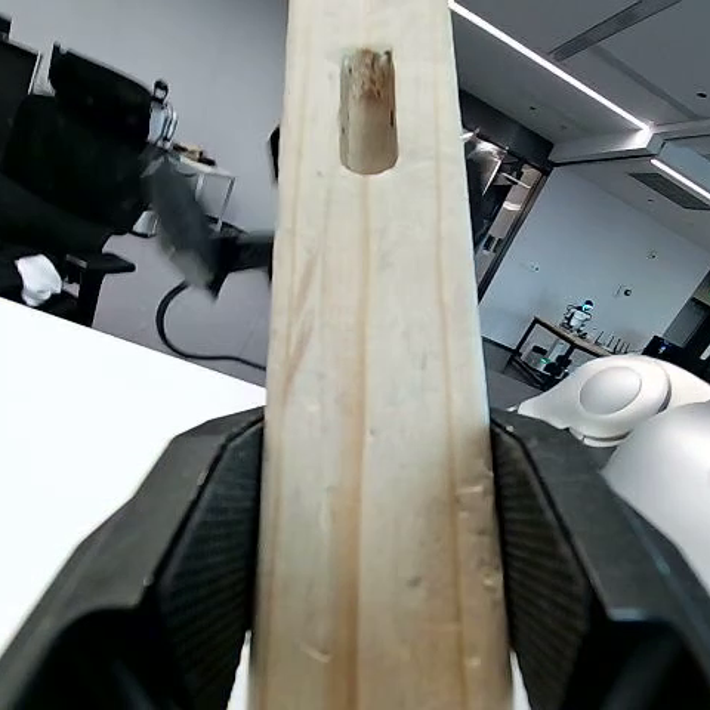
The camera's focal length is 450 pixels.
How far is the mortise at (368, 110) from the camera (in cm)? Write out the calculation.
True size ≈ 1.3 cm
Endpoints: (340, 112), (395, 110)
Size in pixels = √((395 - 340)² + (112 - 110)²) = 55 px
Distance = focal length × true size / size in pixels = 450 × 1.3 / 55 = 10.6 cm
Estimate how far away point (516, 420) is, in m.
0.081
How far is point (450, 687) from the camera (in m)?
0.068
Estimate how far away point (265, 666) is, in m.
0.069
